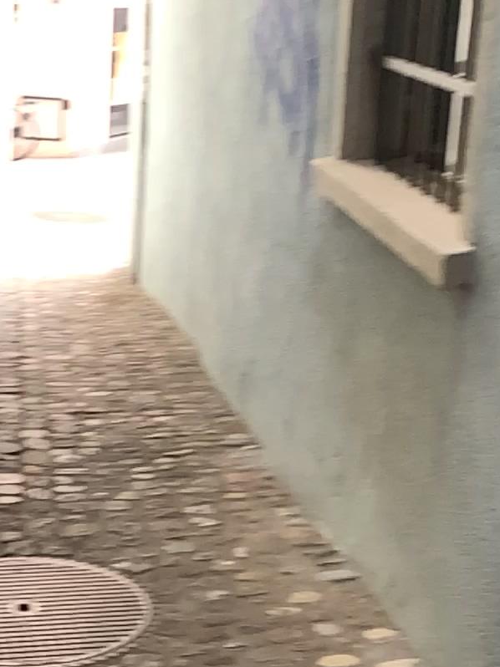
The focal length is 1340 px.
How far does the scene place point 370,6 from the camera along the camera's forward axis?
13.6 ft

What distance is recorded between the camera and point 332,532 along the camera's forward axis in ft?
13.3

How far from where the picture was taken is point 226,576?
3797mm

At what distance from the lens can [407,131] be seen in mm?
3993

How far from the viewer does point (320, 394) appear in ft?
13.8

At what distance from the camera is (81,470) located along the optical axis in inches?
184

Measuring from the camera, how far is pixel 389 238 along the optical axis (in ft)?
10.5
